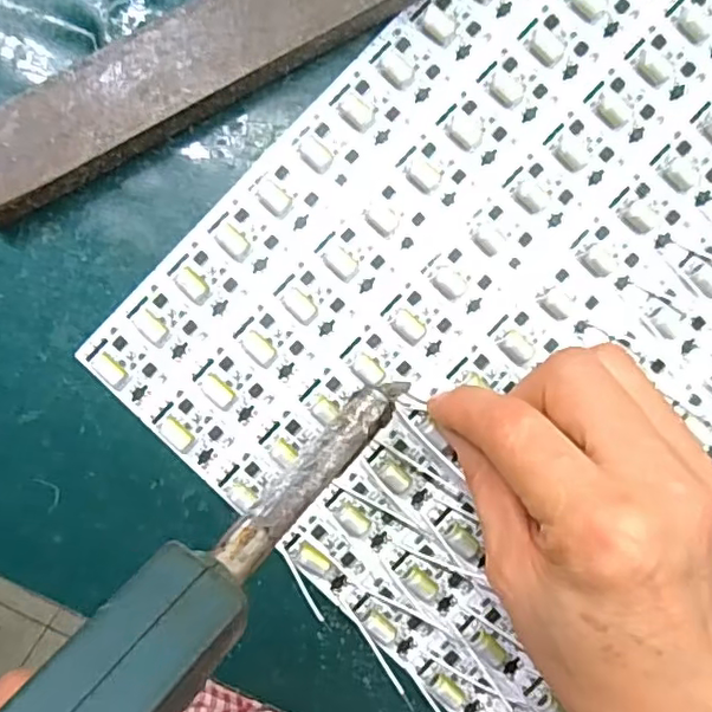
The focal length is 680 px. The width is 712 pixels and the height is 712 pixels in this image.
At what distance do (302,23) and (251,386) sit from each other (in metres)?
0.133

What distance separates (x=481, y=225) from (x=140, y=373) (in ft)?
0.464

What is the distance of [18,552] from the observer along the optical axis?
0.825 feet

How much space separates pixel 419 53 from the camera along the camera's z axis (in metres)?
0.265

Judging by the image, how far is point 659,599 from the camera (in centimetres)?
18.3

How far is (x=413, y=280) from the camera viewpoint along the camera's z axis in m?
0.262

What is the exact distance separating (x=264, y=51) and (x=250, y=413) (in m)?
0.132

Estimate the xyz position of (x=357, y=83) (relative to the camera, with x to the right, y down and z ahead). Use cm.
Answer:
(0.0, -10.4, 26.3)

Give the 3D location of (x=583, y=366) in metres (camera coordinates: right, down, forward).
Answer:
(0.068, 0.003, 0.209)

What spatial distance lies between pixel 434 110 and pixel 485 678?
21.6 centimetres

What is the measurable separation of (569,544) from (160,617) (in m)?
0.106

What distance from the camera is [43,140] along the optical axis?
24.0 cm

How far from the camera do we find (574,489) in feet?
0.616

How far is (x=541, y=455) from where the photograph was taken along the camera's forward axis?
0.643 ft

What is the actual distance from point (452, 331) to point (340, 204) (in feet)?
0.212

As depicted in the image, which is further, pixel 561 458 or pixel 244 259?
pixel 244 259

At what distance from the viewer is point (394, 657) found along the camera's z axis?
0.259m

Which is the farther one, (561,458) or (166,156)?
(166,156)

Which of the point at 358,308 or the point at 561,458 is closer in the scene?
the point at 561,458

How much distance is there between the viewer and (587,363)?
0.686ft

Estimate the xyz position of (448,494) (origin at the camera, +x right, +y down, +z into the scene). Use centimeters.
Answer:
(3.5, 5.3, 26.1)
